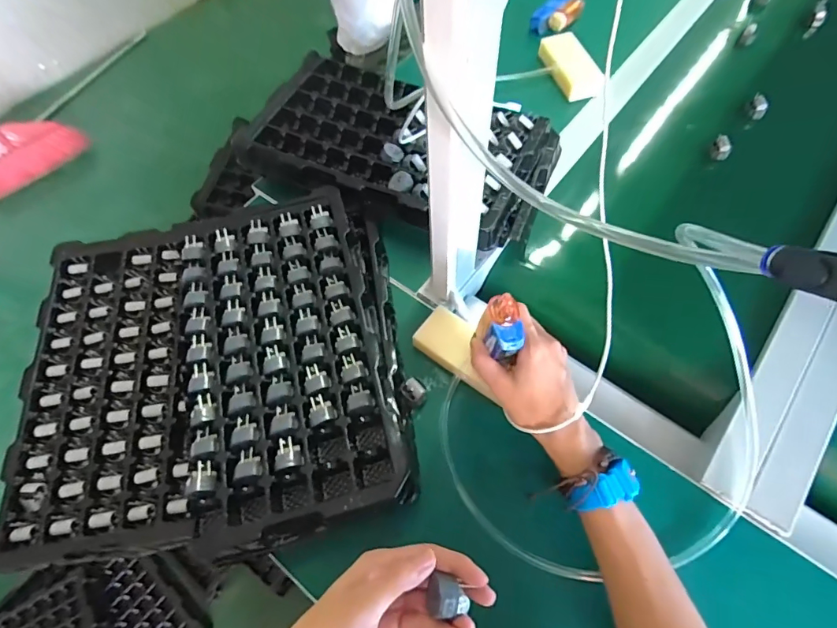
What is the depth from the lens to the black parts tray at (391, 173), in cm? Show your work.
Edges: (235, 132), (528, 233)
True span parallel to the image plane ≈ 39.8 cm
Span in pixels = √((528 − 235)² + (233 − 132)²) = 310 px
Focal length ≈ 460 px
Distance from the camera = focal length × true span / span in pixels = 460 × 39.8 / 310 = 59.1 cm
